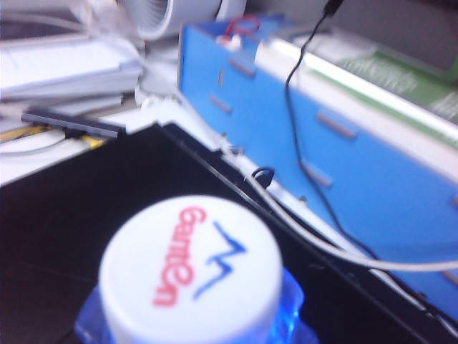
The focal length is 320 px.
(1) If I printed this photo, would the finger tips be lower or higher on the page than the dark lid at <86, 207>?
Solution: lower
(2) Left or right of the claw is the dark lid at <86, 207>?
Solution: left
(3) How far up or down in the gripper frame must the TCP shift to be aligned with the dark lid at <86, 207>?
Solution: down by 9.4 cm
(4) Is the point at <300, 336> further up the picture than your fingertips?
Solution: no
